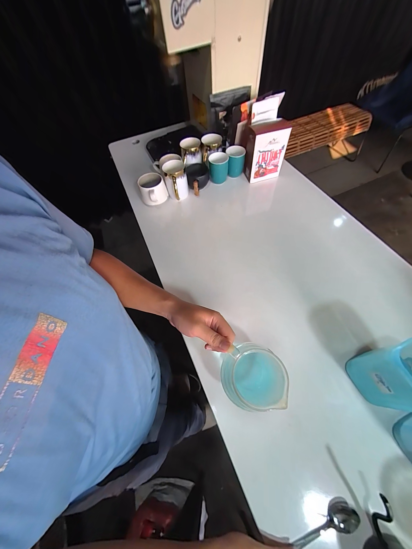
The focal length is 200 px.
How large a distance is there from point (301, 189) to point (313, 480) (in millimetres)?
760

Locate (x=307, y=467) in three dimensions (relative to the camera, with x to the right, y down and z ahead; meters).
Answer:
(0.171, 0.327, 0.337)

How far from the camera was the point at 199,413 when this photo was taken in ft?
3.432

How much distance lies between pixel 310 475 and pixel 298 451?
1.26 inches

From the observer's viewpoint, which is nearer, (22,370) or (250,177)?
(22,370)

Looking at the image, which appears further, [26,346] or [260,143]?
[260,143]

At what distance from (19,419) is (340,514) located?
45.3 centimetres

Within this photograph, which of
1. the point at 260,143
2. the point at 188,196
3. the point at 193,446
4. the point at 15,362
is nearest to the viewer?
the point at 15,362

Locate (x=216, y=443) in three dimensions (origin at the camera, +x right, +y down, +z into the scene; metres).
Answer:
(0.054, 0.902, 1.066)

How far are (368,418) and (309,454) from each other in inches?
4.99

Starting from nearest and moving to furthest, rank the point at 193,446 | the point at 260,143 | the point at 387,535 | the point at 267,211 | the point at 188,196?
1. the point at 387,535
2. the point at 260,143
3. the point at 188,196
4. the point at 267,211
5. the point at 193,446

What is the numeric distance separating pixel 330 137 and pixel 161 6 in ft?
6.282

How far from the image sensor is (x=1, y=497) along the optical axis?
13.7 centimetres

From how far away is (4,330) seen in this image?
5.78 inches

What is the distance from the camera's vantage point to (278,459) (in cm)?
34.8

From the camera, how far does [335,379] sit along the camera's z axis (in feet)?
1.312

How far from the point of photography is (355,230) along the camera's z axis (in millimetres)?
555

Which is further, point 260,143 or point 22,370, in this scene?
point 260,143

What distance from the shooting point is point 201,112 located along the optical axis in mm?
735

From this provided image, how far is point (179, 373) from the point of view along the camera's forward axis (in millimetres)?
1221

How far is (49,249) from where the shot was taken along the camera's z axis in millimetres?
198

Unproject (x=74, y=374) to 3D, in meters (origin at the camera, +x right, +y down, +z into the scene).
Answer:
(-0.131, 0.100, 0.200)

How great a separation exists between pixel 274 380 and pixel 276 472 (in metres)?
0.148
